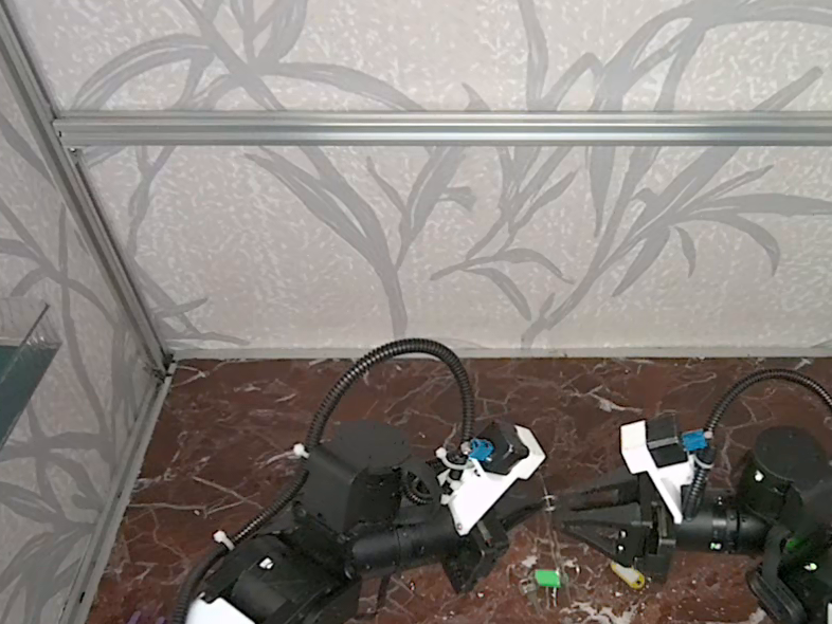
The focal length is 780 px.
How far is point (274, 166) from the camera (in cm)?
102.5
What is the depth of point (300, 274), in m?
1.163
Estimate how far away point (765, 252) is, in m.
1.149
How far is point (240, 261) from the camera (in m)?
1.138
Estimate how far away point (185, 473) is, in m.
1.092
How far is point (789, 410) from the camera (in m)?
1.177
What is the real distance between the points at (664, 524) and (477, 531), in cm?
16.0
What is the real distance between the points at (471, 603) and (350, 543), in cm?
45.4
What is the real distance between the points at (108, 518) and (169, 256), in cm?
38.6
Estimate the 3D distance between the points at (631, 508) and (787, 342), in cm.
75.2
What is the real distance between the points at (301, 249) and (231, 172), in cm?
14.0
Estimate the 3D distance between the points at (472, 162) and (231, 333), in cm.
49.5
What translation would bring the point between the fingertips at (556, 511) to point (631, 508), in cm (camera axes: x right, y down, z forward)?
6.0, -0.7, -4.1
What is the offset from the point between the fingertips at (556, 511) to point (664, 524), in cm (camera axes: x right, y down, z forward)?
8.7, 0.6, -4.4
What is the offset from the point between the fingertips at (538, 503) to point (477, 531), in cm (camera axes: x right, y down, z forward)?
-5.2, 1.3, -8.4
